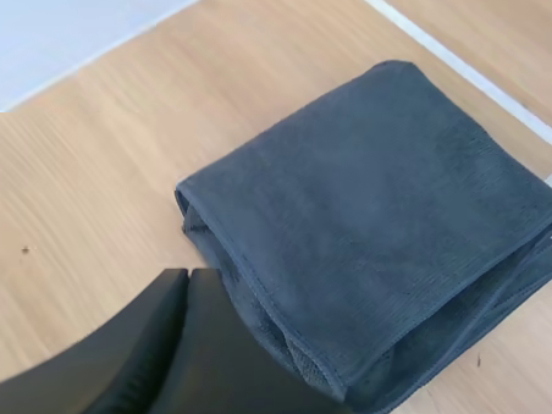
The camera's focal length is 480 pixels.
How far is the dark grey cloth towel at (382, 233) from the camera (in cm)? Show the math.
Physical size ≈ 17.7 cm
Edge pixels: (288, 118), (472, 344)
Size in the image = √((472 − 288)² + (344 − 118)²) = 291 px
Distance from the camera = focal length × physical size ÷ size in the image = 480 × 17.7 ÷ 291 = 29.2 cm
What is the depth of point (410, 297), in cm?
25.9
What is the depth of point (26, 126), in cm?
37.3
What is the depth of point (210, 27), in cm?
41.0
